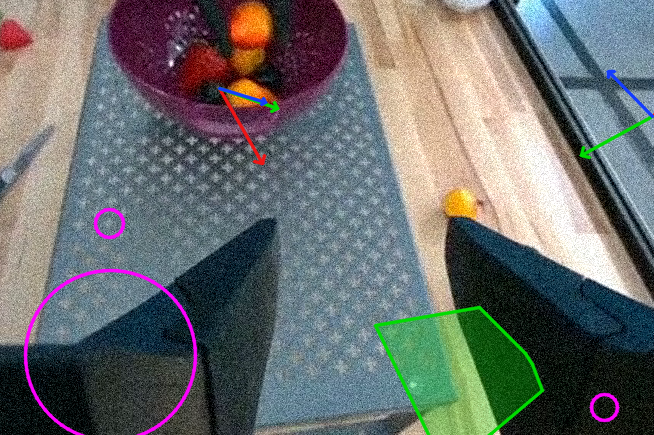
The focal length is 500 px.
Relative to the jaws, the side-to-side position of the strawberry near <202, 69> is 9.7 centimeters left.
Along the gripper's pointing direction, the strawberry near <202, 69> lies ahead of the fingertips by 25.0 centimeters.
